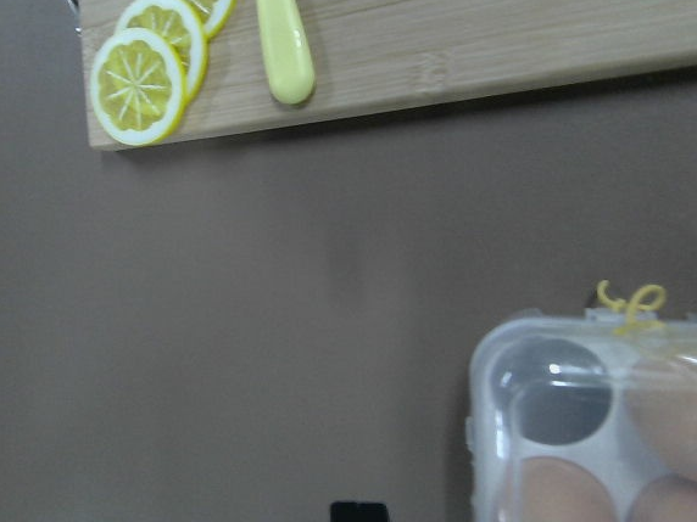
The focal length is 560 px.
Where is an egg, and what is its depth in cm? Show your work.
Position in the image: (662, 387)
Endpoints: (661, 355), (661, 458)
Apparent size = 458 - 355 = 103 px
Real size ≈ 3.3 cm
Depth = focal length * real size / apparent size = 560 * 3.3 / 103 = 17.9 cm
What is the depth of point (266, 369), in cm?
28.7
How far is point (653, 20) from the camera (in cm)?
20.3
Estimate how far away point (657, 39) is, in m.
0.202
